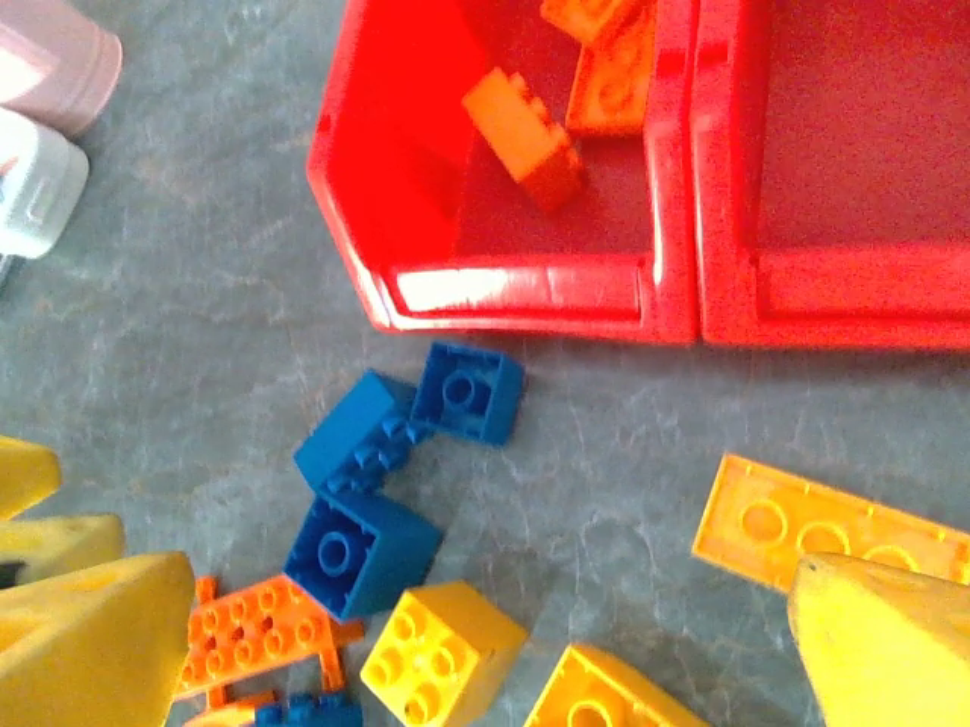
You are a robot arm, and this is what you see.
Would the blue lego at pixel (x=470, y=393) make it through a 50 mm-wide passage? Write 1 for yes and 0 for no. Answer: 1
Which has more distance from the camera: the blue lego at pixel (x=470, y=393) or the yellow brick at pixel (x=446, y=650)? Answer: The blue lego
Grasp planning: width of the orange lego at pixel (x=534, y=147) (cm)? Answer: 2.4 cm
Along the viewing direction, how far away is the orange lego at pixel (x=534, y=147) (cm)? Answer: 21.3 cm
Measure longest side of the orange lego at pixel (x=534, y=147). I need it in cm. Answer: 5.6 cm
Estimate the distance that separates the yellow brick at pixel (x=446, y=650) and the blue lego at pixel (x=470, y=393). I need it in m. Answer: 0.089 m
